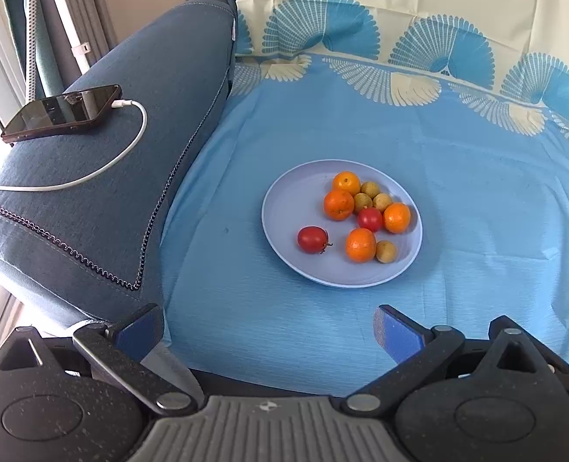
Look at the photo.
Operator: What depth does the camera see pixel column 339, row 12 at, in m?
Robot: 0.556 metres
Operator: What depth does the camera see pixel column 478, row 305 at, in m?
Robot: 0.329 metres
Operator: What depth does the camera see pixel column 313, row 322 at, in m?
Robot: 0.326 metres
Operator: What depth does the camera see pixel column 55, row 74 at, in m?
Robot: 0.612 metres
